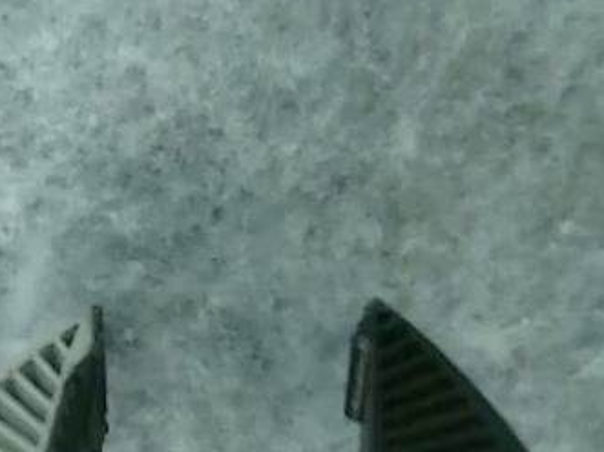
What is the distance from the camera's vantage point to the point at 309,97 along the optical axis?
4.37 inches

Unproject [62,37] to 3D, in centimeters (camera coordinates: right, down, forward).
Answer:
(-3.1, -2.5, 10.4)

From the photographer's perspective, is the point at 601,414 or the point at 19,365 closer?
the point at 19,365

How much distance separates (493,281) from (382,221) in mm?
19

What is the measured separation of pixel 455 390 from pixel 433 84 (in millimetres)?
41

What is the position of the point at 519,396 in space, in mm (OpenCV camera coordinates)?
(32, 25, 127)

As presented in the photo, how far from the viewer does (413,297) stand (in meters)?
0.12

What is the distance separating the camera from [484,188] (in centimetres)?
11.8

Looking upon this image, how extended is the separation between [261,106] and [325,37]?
0.040 feet

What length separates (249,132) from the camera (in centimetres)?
11.1

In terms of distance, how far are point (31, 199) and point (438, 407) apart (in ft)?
0.19

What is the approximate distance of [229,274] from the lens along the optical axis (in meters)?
0.12

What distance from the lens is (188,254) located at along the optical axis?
0.11m

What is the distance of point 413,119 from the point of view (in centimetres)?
11.4

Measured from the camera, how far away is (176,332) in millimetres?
116

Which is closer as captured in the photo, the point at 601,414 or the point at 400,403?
the point at 400,403

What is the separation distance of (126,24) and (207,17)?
10mm

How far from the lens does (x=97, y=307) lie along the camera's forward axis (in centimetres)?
11.3

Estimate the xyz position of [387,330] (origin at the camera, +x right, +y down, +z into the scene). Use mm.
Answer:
(11, 14, 113)
